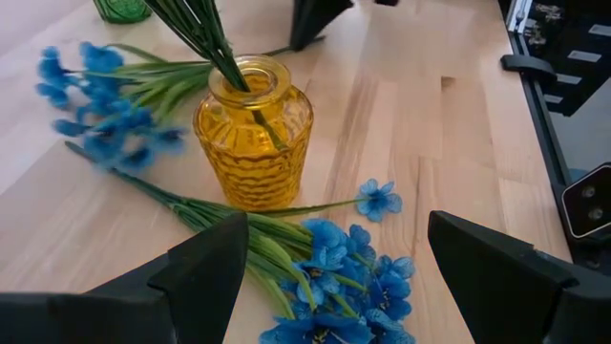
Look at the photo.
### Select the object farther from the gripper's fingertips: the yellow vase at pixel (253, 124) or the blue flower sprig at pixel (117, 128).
The blue flower sprig.

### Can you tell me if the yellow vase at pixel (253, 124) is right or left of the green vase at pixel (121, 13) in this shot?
Right.

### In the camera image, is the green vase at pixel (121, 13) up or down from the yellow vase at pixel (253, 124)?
Up.

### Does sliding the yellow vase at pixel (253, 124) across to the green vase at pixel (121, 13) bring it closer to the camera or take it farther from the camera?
Farther.

